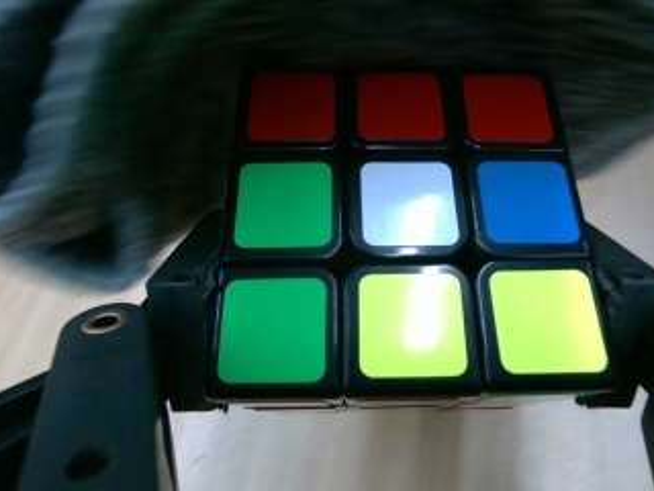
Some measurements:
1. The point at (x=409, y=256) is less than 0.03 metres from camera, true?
No.
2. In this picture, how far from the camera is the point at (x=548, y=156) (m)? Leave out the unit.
0.082
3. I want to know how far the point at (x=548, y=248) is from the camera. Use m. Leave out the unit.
0.075
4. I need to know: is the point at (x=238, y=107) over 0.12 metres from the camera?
No.
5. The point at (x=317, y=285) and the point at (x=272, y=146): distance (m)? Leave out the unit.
0.028
